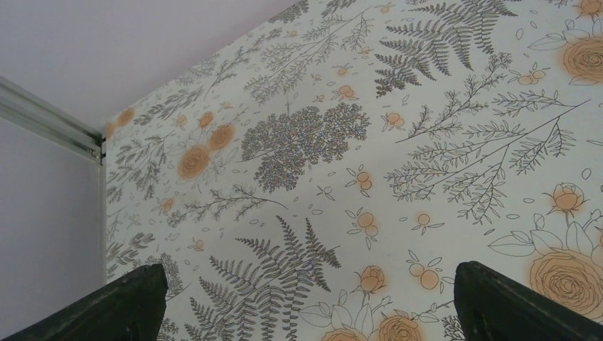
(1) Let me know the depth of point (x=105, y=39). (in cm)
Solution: 36 cm.
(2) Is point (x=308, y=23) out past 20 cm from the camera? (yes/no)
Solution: Yes.
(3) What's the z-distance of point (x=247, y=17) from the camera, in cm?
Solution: 39 cm.
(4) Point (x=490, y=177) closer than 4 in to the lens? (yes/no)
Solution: No.
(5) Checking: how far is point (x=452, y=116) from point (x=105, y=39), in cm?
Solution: 39 cm.
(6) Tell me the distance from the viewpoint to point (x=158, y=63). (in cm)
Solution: 40 cm.
